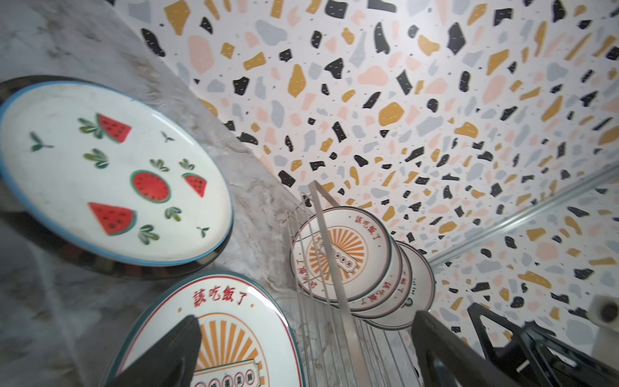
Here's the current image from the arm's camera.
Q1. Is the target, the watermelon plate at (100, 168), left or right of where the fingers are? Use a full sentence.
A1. Relative to the gripper, the watermelon plate at (100, 168) is on the left.

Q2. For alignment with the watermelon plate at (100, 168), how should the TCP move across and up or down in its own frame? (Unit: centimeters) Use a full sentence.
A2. The sideways and vertical offset from the gripper's axis to the watermelon plate at (100, 168) is 19.3 cm to the left and 2.4 cm up.

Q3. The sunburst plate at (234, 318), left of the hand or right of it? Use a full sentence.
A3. From the hand's current position, the sunburst plate at (234, 318) is to the left.

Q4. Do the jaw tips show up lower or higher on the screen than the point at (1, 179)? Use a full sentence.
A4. The jaw tips are lower in the picture.

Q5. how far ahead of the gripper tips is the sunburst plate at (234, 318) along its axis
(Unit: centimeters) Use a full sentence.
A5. Along the tool axis, the sunburst plate at (234, 318) sits beyond the tool tip by 10.1 cm.

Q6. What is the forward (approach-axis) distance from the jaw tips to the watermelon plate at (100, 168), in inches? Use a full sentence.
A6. The remaining forward travel before the fingers are even with the watermelon plate at (100, 168) is 5.5 in.

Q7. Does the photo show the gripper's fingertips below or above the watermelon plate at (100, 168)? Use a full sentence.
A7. In the photo, the gripper's fingertips are below the watermelon plate at (100, 168).

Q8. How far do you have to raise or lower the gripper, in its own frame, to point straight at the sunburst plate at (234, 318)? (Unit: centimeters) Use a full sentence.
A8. For the arm to point straight at the sunburst plate at (234, 318), its up/down shift in the gripper's own frame is 12.6 cm down.

